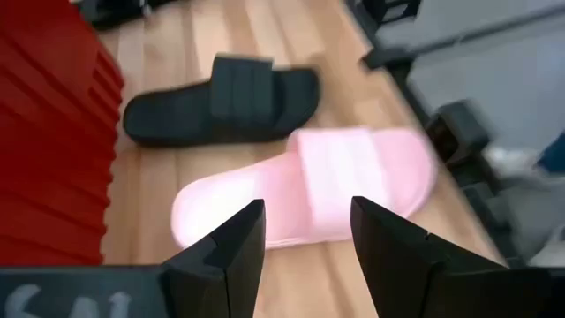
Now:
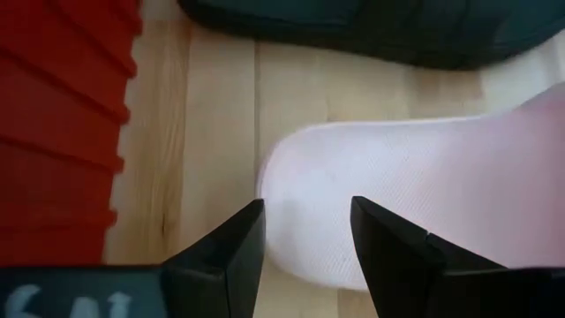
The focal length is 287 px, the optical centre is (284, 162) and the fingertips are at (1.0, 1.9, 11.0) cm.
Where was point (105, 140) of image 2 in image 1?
[96, 215]
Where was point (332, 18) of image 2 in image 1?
[195, 129]
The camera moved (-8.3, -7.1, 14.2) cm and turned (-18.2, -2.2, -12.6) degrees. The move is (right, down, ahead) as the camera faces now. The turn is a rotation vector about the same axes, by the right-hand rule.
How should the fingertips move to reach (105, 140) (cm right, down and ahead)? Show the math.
In image 1: (96, 215)
Lens distortion: small
Without the rotation = (96, 215) rotated by (18.2, 2.2, 12.6) degrees = (112, 83)
Shift in y = 83 - 140 = -57 px
Pixels from centre = 83 - 162 = -79 px
Depth = (focal length * move down - pixels from centre * move ahead) / shift = (287 * (-7.1) - (-79) * 14.2) / (-57) = (-2037.7 - (-1121.8)) / (-57) = -915.9 / (-57) = 16.1 cm
Right of the camera: about -10.2 cm
Down from the camera: about -1.2 cm
From the fingertips = (right, down, depth) - fingertips = (-10.2, -1.2, 16.1) - (1.0, 1.9, 11.0) = (-11.2, -3.1, 5.1) cm
Would the fingertips close on that exact spot? no
